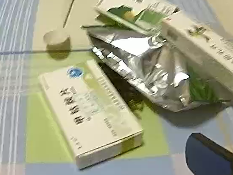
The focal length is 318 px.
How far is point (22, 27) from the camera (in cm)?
47.3
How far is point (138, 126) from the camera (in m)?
0.307
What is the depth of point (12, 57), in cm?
42.6
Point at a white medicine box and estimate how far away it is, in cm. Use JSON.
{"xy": [91, 112], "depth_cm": 32.2}
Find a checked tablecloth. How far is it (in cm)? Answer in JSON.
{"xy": [2, 110], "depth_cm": 35.7}
